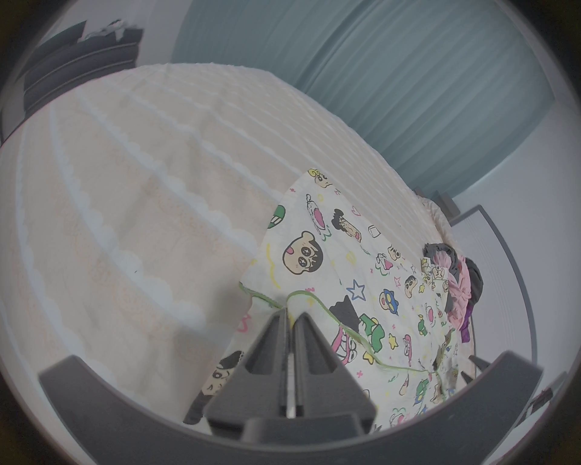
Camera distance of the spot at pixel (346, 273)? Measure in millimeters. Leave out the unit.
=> 181
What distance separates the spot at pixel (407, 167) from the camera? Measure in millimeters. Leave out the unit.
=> 1115
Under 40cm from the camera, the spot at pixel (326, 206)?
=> yep
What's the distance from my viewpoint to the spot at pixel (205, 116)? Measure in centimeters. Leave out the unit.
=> 20.0
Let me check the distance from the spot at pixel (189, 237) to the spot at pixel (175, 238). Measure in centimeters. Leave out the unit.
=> 1.2
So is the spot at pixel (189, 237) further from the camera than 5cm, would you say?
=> yep
